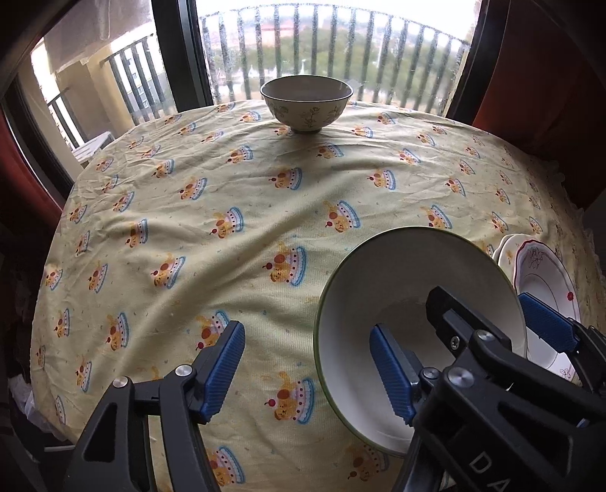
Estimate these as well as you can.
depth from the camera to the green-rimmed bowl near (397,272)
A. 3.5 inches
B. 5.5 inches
B. 5.5 inches
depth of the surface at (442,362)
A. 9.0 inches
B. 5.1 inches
B. 5.1 inches
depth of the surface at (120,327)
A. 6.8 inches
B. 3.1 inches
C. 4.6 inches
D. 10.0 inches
A. 6.8 inches
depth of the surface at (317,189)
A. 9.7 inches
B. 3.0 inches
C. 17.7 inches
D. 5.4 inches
A. 9.7 inches
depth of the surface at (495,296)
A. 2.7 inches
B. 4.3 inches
B. 4.3 inches
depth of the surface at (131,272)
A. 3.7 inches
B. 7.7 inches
B. 7.7 inches
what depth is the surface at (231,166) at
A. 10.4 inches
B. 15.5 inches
A. 10.4 inches
